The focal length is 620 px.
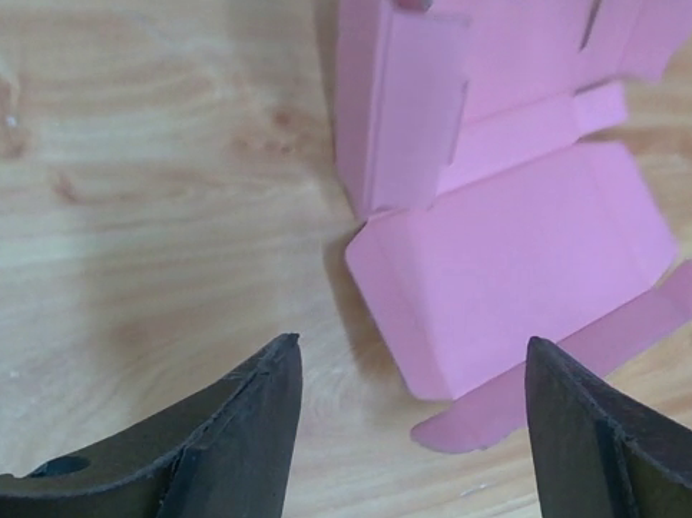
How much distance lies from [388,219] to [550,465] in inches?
5.90

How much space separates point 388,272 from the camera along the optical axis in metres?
0.249

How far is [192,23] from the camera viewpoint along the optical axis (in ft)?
0.755

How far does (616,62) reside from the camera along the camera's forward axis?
28.0 centimetres

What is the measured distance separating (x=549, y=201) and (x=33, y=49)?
0.207m

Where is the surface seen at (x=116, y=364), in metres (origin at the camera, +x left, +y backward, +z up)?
(0.076, -0.216, -0.035)

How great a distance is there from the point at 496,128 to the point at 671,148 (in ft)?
0.372

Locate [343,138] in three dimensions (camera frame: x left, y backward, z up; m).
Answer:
(0.000, -0.229, 0.044)

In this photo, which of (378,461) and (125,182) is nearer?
(125,182)

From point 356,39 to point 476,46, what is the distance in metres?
0.063

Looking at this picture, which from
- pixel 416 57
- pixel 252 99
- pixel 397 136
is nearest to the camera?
pixel 416 57

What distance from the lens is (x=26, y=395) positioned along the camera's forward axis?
206 mm

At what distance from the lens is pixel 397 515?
24.8 cm

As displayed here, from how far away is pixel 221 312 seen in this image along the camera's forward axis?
0.749ft

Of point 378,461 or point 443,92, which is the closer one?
point 443,92

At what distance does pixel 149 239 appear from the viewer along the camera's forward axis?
0.726 ft

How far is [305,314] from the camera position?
23.9 centimetres

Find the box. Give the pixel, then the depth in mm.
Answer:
(516, 241), 267 mm
